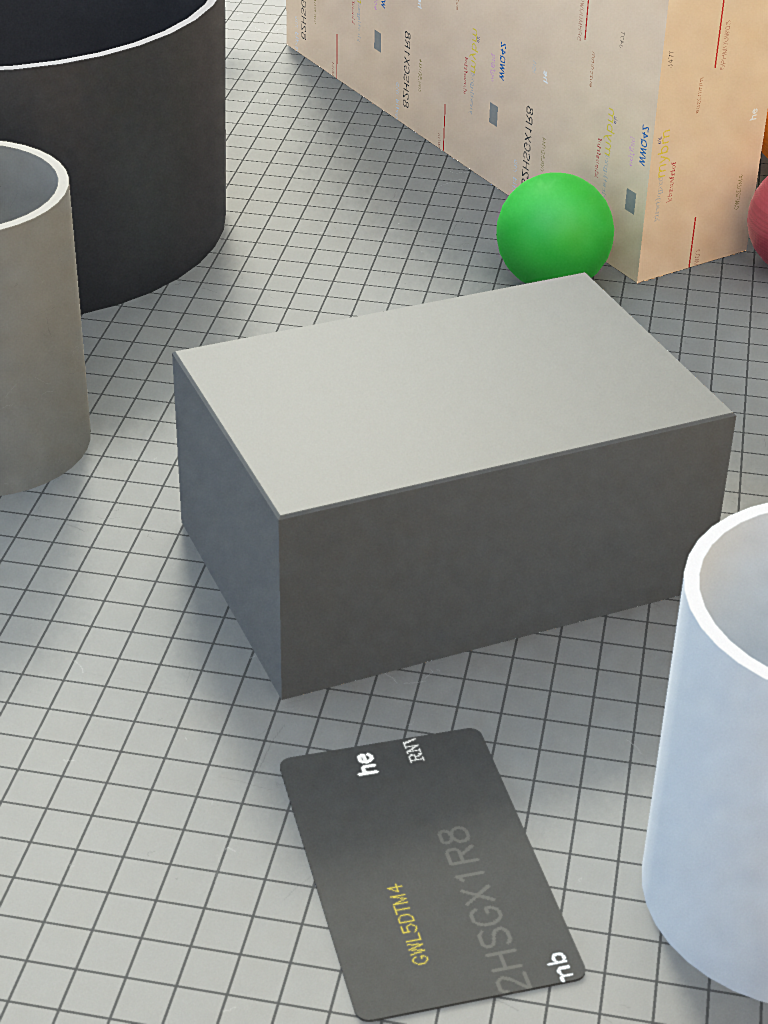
I'd like the distance from the camera to the card at (426,875). Roughly is fine.
=> 44 centimeters
I'd like the distance from the camera to the box at (443,476). Roughly is fine.
=> 47 centimeters
I'd like the distance from the camera to the ball at (554,228). Roughly is fine.
=> 65 centimeters
I'd like the distance from the camera to the mug at (38,324). Roughly is fine.
=> 54 centimeters
I'd like the distance from the camera to point (346,37). Roughly is fine.
=> 82 centimeters
